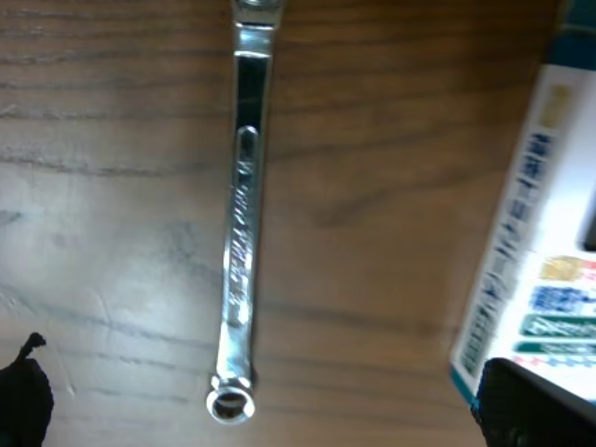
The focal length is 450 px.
Prompt: The box at pixel (587, 308) — how far ahead of the fingertips along the approach axis? Use metres. Roughly is fine.
Response: 0.05 m

Prompt: The box at pixel (587, 308) is on the left or the right of the end effector?
Response: right

